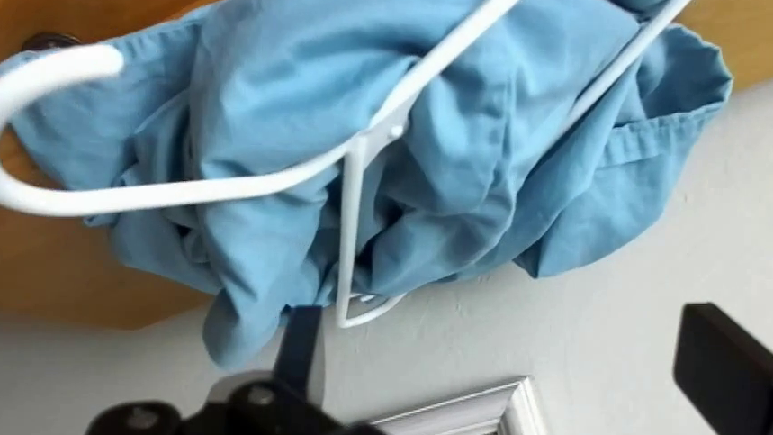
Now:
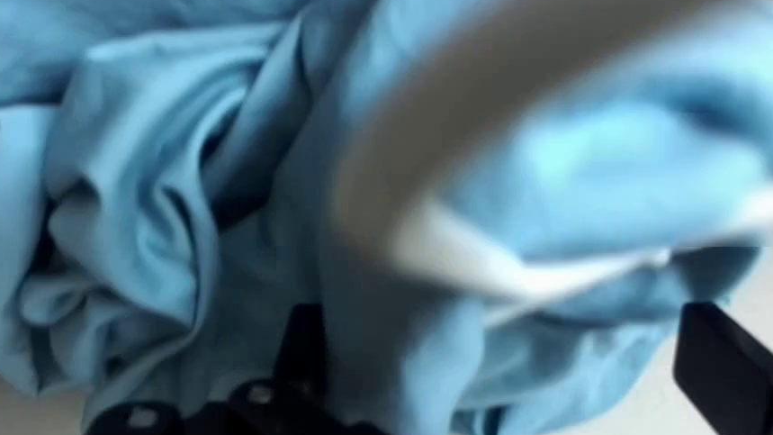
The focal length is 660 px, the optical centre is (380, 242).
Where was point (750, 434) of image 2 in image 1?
on the gripper
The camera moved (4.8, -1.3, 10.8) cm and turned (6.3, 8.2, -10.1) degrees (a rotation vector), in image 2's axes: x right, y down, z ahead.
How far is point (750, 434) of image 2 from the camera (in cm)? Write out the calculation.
Match in image 1: it moves with the camera, so can't triangulate
Depth by eye ≈ 13.0 cm
